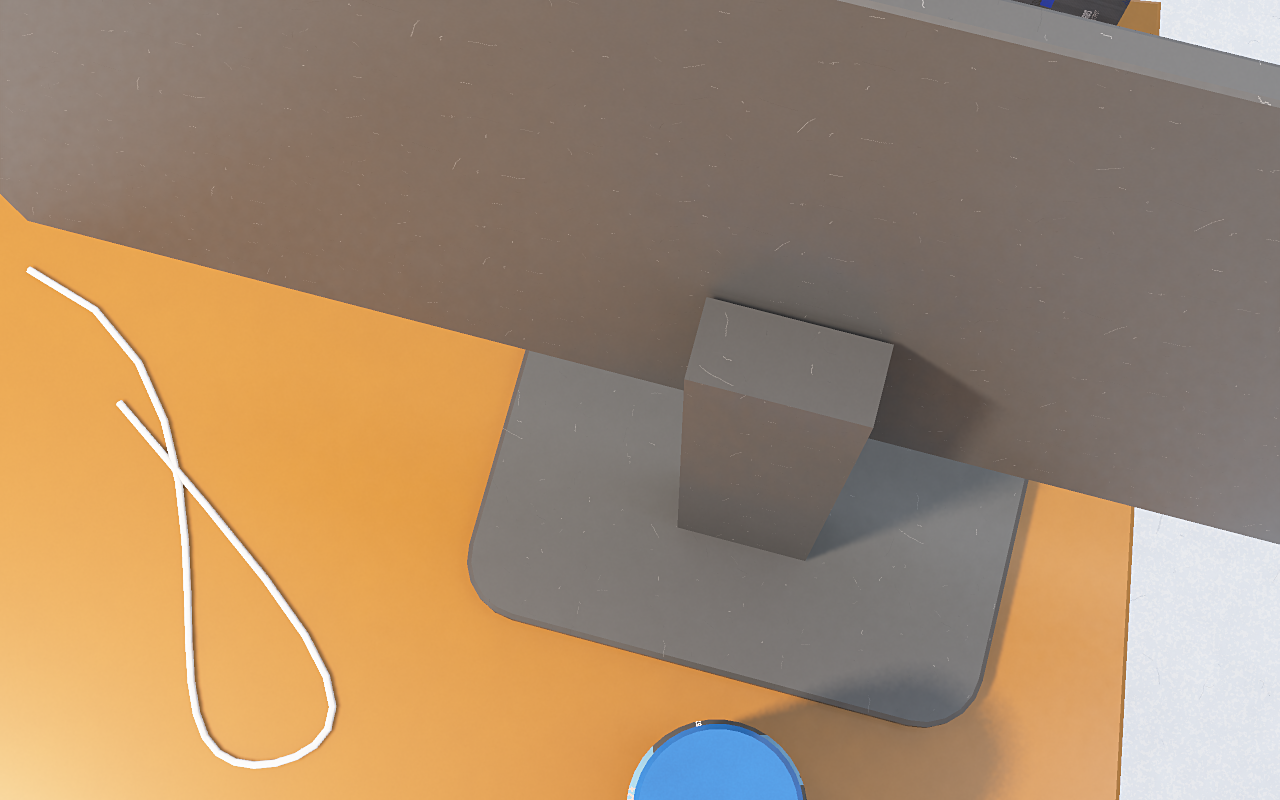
Comparing the monitor at pixel column 763, row 208 and pixel column 150, row 289, the smaller distance from the camera belongs to the monitor at pixel column 763, row 208.
From pixel column 799, row 443 to pixel column 139, row 507 it is 35 centimeters.
In this image, the depth of pixel column 939, row 462 is roughly 82 centimeters.
Seen from the camera, pixel column 828, row 705 lies at a depth of 81 centimeters.
A string stretched from the monitor at pixel column 763, row 208 to pixel column 922, row 397 would measure 15 centimeters.
From where the picture was taken, pixel column 922, row 397 is about 61 centimeters away.
Given pixel column 526, row 548 and pixel column 799, row 443, the farther one from the lens is pixel column 526, row 548.
Pixel column 139, row 507 sits 83 centimeters from the camera.
